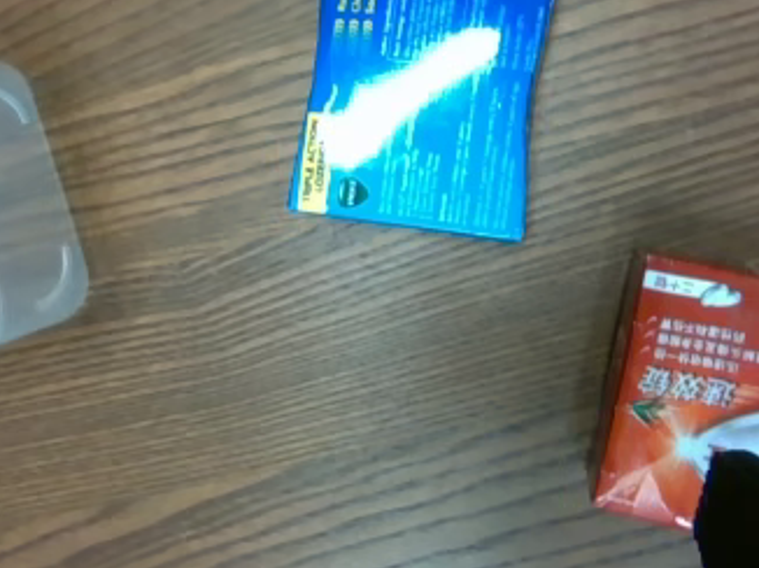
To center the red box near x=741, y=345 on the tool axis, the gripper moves 0.13 metres to the right and 0.06 metres down.
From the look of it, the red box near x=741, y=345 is 0.24 metres from the camera.
